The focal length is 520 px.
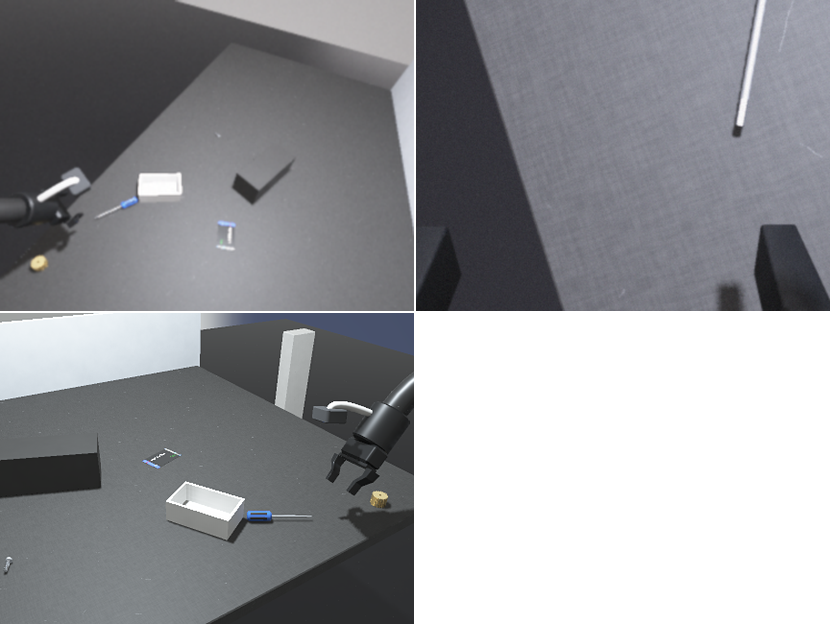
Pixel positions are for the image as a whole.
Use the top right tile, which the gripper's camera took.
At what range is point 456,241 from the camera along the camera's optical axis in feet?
4.217

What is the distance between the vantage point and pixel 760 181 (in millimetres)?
200

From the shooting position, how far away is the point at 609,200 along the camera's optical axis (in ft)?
0.720

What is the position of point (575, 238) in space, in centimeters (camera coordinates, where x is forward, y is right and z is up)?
(22.4, -2.0, -3.4)

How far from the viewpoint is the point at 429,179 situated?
130.9cm

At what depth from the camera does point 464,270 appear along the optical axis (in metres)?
1.279

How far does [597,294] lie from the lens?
221mm

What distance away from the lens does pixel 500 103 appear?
0.772ft

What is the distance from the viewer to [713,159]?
205 mm

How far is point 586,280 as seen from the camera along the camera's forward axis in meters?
0.223
